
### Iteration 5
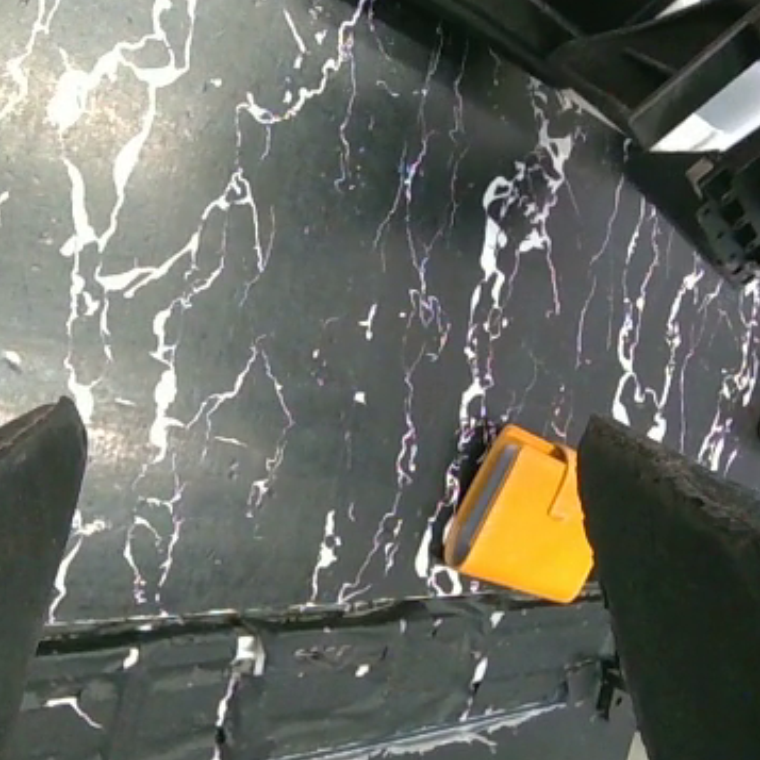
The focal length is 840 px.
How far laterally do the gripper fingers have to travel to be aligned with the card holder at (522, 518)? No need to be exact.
About 10 cm to the right.


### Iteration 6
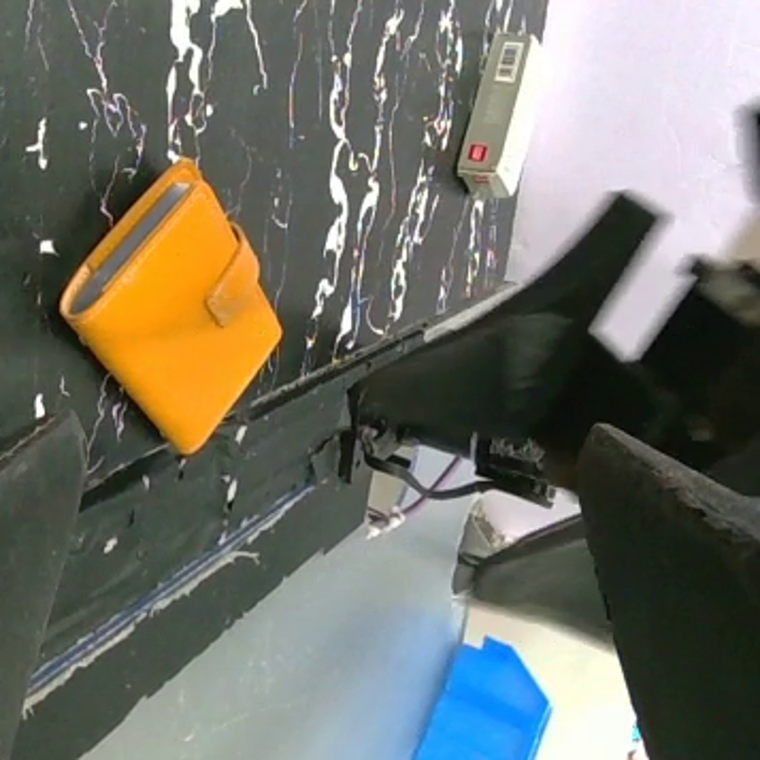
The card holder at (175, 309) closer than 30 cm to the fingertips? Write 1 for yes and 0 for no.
1

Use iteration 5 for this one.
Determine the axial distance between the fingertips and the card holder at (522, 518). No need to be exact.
About 11 cm, forward only.

